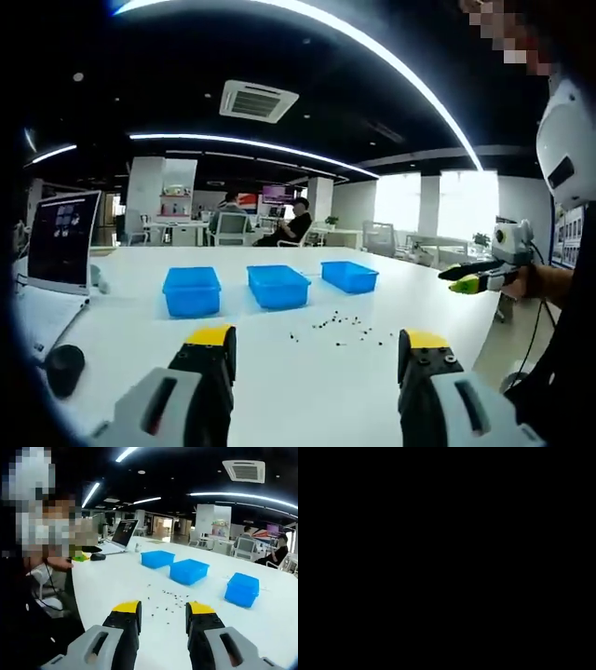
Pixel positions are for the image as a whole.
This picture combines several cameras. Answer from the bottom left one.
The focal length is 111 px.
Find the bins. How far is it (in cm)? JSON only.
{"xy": [157, 559], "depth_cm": 52.7}
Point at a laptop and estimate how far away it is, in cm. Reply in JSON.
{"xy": [125, 534], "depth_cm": 83.9}
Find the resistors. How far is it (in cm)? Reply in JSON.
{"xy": [167, 593], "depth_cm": 33.1}
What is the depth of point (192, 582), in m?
0.398
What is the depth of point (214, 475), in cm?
223.3
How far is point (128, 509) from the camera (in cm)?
464.2
